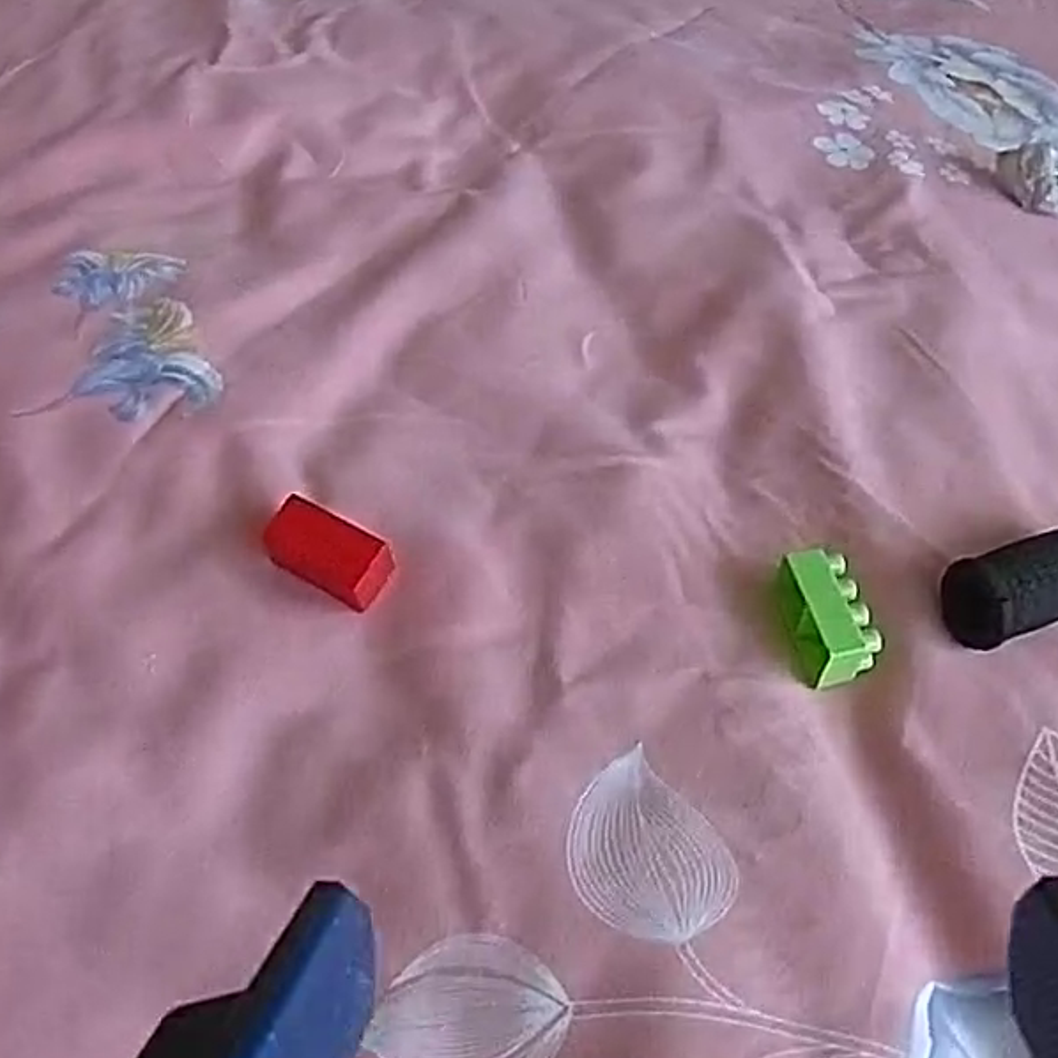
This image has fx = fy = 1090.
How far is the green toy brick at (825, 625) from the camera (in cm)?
37.4
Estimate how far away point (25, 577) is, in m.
0.325
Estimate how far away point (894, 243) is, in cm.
52.5
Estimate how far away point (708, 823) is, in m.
0.320
